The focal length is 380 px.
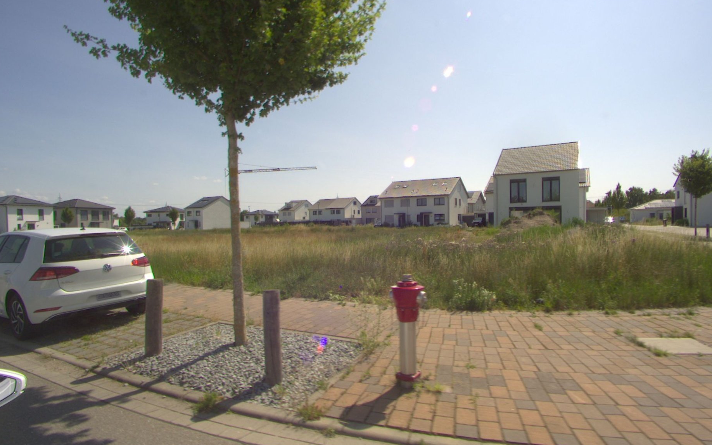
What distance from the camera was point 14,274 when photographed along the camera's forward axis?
5386mm

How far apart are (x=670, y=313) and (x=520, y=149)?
140 ft

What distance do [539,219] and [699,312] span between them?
27.4 metres

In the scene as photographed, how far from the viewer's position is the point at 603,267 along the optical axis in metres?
6.99

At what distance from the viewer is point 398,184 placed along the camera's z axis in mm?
78878

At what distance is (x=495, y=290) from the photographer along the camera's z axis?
268 inches

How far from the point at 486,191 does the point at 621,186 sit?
1943 cm

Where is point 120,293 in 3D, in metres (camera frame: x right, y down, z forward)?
(-3.53, 1.02, 5.75)

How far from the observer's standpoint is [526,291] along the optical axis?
6748 millimetres

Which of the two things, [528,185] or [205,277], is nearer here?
[205,277]

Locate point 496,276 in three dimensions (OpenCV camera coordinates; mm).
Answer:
(2664, 975, 7147)

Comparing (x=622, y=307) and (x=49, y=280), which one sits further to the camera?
(x=622, y=307)

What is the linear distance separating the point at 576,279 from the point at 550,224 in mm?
25925

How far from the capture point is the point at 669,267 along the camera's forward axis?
700cm

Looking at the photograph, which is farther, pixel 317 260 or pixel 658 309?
pixel 317 260

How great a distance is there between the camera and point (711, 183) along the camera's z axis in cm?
2402

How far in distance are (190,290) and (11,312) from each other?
10.3 ft

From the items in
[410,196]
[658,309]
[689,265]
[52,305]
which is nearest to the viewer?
[52,305]

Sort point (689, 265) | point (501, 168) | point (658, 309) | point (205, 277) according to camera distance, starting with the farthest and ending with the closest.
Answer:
point (501, 168)
point (205, 277)
point (689, 265)
point (658, 309)

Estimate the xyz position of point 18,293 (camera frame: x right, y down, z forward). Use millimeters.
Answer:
(-4626, 935, 5297)

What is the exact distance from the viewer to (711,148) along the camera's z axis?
79.9ft

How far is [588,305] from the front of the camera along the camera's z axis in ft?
19.8

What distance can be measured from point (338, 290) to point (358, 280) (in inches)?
17.6
